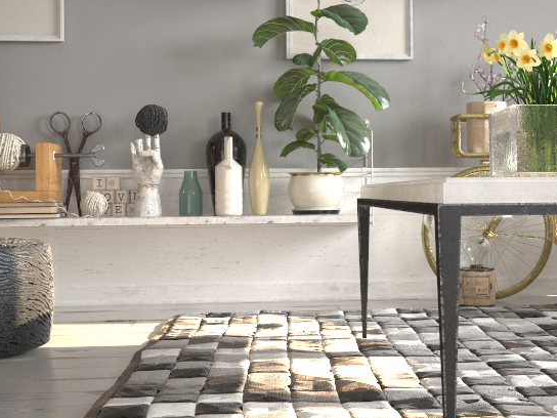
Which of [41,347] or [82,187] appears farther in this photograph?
[82,187]

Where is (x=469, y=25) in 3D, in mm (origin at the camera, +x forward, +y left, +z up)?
(4118, -884, 853)

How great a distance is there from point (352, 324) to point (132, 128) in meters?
1.50

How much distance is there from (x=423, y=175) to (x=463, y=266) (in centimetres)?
60

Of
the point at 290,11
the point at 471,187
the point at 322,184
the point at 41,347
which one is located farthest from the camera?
the point at 290,11

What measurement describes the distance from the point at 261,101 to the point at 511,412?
2298 millimetres

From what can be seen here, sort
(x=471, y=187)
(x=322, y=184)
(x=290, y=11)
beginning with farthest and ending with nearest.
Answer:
1. (x=290, y=11)
2. (x=322, y=184)
3. (x=471, y=187)

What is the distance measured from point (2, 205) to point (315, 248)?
4.39ft

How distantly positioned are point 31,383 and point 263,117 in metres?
1.98

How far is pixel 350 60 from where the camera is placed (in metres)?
4.05

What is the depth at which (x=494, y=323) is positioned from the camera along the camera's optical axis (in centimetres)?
315

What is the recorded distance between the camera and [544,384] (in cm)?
215

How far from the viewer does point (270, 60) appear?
13.5ft

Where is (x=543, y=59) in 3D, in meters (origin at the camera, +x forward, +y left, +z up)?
(2.07, -0.62, 0.35)

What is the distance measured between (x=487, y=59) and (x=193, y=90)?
213 centimetres

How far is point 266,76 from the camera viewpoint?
13.5 feet

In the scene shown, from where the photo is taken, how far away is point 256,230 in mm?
4135

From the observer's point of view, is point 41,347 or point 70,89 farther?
point 70,89

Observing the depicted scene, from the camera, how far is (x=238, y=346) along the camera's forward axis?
9.14 ft

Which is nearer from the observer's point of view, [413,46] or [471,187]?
[471,187]

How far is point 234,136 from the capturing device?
397 cm

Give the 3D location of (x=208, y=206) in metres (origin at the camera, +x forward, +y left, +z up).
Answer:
(4.13, 0.31, 0.01)

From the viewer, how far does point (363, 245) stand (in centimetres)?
284
